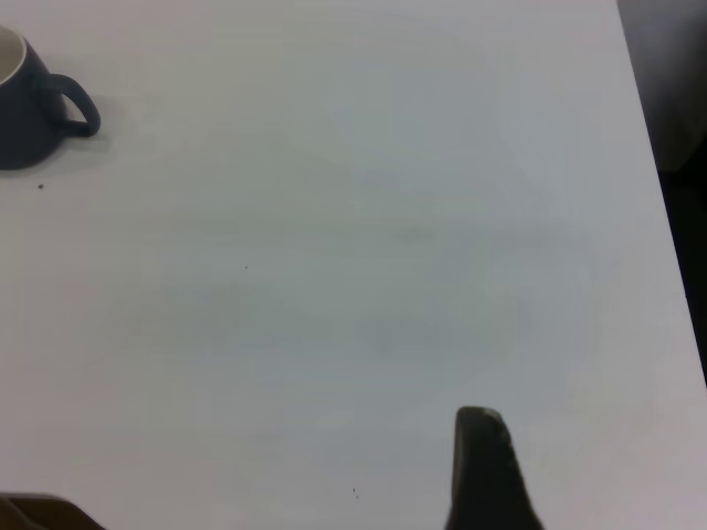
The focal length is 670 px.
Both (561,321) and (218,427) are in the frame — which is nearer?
(218,427)

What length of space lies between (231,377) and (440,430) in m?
0.153

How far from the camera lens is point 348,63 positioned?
63.9cm

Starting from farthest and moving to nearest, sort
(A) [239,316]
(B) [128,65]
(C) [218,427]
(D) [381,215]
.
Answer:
(B) [128,65] > (D) [381,215] > (A) [239,316] > (C) [218,427]

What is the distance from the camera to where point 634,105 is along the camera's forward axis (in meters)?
0.620

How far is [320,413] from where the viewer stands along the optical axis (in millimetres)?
474

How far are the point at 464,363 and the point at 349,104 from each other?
0.266 metres

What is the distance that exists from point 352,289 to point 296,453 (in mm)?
132

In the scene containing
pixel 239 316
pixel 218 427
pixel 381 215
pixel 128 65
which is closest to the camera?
pixel 218 427

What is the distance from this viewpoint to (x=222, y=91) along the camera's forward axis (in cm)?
62.0

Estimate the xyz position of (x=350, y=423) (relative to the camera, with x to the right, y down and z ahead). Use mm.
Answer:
(2, 107, 471)

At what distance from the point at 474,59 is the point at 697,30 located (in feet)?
1.673

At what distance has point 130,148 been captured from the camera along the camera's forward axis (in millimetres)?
585

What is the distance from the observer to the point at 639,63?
3.333ft

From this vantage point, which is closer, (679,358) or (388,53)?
(679,358)

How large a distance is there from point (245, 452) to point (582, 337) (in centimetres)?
26.0

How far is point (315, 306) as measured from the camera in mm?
514

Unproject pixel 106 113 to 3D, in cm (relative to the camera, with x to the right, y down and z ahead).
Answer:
(-21.5, -14.1, 60.4)

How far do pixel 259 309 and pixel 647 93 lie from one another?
830mm

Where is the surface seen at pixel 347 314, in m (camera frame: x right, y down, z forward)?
(0.000, 0.033, 0.512)

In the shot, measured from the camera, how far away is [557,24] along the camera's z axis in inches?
26.37

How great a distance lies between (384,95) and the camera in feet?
2.036
